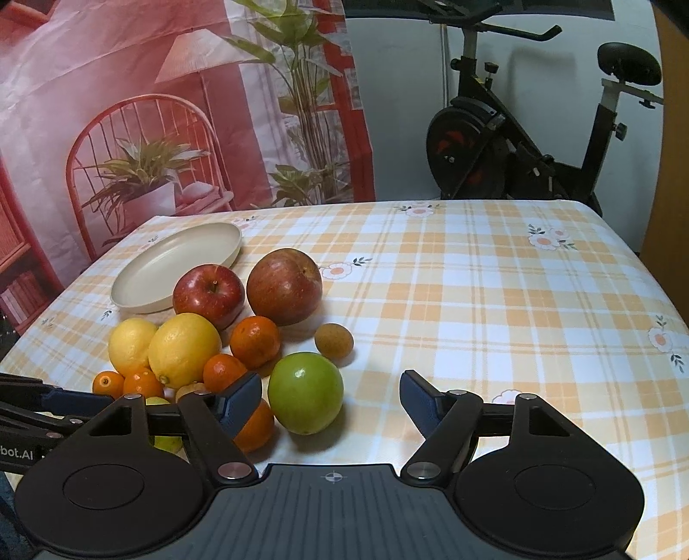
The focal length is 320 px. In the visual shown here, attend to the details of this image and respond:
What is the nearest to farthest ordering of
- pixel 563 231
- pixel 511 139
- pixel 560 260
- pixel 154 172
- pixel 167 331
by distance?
1. pixel 167 331
2. pixel 560 260
3. pixel 563 231
4. pixel 154 172
5. pixel 511 139

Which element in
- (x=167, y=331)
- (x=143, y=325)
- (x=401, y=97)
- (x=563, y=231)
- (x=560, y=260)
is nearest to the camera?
(x=167, y=331)

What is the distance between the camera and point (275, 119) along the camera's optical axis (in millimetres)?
800

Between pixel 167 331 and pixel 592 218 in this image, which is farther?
pixel 592 218

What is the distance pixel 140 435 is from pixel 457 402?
8.8 cm

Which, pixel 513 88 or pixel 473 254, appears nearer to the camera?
pixel 473 254

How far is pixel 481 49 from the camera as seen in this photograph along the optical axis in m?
1.013

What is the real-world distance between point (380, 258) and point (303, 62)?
783mm

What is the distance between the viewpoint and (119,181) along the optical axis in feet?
2.051

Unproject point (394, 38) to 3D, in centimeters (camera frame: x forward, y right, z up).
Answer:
(107.9, 29.6, 119.5)

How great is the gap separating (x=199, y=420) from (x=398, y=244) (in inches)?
12.32

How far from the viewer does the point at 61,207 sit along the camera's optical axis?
1.805 ft

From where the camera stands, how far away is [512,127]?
88.9cm

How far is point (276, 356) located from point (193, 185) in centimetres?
68.7

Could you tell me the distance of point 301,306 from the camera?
0.252 meters

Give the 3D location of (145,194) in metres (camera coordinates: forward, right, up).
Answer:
(0.682, -0.465, 0.269)

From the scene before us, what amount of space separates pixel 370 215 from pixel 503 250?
191mm

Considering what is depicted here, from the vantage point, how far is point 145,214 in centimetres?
70.6

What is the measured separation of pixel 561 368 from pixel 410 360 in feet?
0.376

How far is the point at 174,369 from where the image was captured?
206 millimetres

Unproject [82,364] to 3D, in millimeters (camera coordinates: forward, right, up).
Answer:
(289, -291, -75)

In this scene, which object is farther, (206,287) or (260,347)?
(206,287)

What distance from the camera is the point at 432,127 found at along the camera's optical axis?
1247 mm
